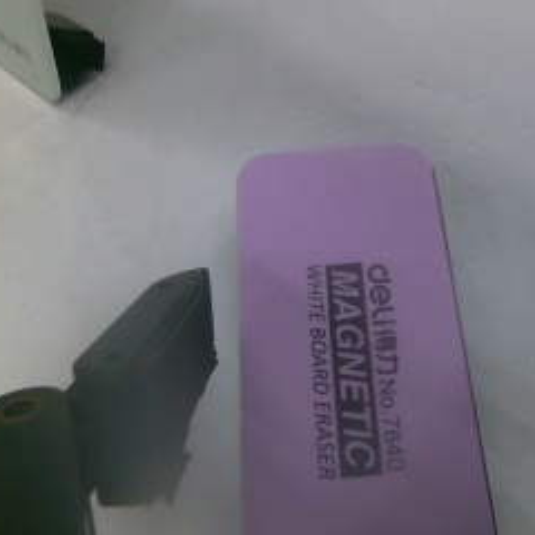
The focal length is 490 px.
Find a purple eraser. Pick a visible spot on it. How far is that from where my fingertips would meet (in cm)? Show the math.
Where the fingertips would meet: pixel (372, 295), depth: about 11.2 cm
Purple eraser: pixel (362, 444), depth: about 10.0 cm
Ahead = object depth - fingertip depth = 10.0 - 11.2 = -1.2 cm
Right of the fingertips: about -0.3 cm
Down from the fingertips: about 3.0 cm
Distance = sqrt(ahead^2 + right^2 + down^2) = sqrt((-1.2)^2 + (-0.3)^2 + 3.0^2) = 3.2 cm
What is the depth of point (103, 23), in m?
0.175
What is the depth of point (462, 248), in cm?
14.5
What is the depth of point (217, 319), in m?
0.138
